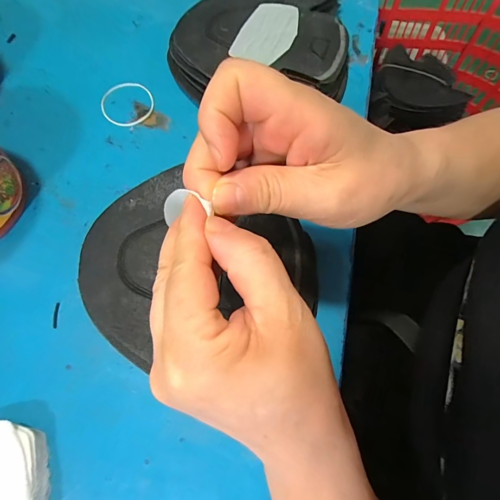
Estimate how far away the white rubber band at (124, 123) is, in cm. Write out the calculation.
Edges: (100, 104), (154, 104)
Actual size ≈ 5.5 cm
Size in the image = 154 − 100 = 54 px
Focal length ≈ 330 px
Distance from the camera = focal length × actual size ÷ size in the image = 330 × 5.5 ÷ 54 = 33.6 cm
